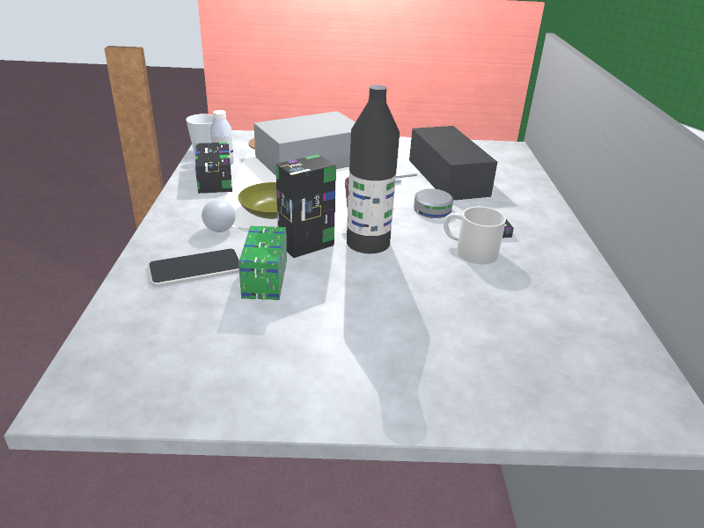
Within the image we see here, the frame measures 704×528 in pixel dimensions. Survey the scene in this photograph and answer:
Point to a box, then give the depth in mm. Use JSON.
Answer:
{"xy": [263, 263], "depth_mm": 963}

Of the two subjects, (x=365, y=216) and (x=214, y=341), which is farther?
(x=365, y=216)

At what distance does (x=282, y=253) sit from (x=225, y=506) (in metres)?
0.99

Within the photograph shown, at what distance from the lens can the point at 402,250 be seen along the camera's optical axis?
116.0 cm

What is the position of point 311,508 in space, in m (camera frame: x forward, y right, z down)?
(1.681, -0.115, 0.702)

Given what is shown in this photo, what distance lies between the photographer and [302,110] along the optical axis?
180.5 centimetres

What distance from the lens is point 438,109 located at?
180.2 cm

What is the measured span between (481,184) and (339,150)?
1.186ft

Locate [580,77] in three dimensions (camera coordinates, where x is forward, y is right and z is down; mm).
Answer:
(1318, 514, -421)

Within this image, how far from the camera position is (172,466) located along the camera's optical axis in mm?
1781

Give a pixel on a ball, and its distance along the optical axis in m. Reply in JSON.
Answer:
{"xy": [218, 216], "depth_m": 1.147}

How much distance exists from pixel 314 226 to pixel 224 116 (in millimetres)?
485

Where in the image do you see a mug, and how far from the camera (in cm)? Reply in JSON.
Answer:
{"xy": [478, 237], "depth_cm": 109.8}

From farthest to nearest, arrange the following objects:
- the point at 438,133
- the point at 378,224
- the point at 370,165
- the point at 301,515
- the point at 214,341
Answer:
the point at 301,515
the point at 438,133
the point at 378,224
the point at 370,165
the point at 214,341

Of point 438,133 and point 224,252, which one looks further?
point 438,133

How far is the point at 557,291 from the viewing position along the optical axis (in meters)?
1.06

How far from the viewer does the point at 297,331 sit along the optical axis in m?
0.93

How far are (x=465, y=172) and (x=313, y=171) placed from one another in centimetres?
42.9

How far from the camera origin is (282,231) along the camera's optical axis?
3.450 feet

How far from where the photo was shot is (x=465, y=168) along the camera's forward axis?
4.333 ft
